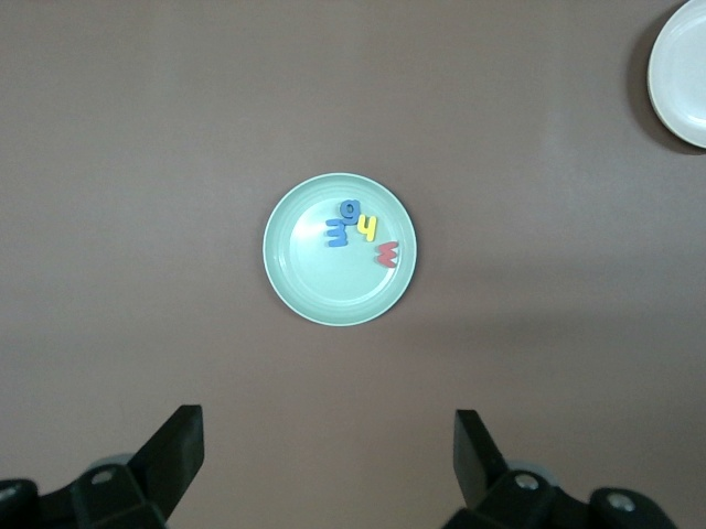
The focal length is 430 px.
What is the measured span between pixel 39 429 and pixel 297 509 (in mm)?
389

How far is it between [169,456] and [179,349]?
516 mm

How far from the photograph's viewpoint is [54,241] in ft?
1.927

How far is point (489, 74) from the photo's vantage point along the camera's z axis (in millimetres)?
562

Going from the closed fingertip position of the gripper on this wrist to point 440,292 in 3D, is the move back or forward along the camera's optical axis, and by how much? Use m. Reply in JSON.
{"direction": "forward", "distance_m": 0.421}

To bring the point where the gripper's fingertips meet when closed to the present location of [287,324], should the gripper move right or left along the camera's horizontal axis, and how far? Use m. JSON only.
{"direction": "left", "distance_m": 0.085}

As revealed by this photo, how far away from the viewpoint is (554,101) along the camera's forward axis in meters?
0.564

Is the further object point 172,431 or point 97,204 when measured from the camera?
point 97,204

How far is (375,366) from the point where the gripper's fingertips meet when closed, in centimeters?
43.9

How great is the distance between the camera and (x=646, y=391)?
23.35 inches

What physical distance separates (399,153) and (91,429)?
23.05 inches

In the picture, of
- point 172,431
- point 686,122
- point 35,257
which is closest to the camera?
point 172,431

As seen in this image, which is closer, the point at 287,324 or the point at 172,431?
the point at 172,431

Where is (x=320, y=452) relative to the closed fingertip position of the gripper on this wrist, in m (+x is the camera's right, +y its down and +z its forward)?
(-0.041, 0.199, 0.443)

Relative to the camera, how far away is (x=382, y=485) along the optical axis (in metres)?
0.609

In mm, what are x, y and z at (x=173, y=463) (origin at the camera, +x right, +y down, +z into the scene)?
(-54, 58, 126)

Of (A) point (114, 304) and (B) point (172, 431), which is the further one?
(A) point (114, 304)

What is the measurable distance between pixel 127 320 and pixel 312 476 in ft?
1.127

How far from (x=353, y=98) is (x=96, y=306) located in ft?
1.499

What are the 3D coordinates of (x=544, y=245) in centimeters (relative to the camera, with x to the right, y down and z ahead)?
(25.5, -3.3, 57.8)

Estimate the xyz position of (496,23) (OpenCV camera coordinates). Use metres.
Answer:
(0.185, -0.323, 0.557)

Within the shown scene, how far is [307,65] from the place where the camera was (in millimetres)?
564

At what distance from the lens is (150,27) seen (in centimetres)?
56.4

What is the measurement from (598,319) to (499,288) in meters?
0.145

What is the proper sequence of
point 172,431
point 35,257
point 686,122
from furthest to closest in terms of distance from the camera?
point 35,257 > point 686,122 > point 172,431

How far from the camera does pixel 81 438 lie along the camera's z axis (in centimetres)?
61.0

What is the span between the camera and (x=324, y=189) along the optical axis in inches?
22.29
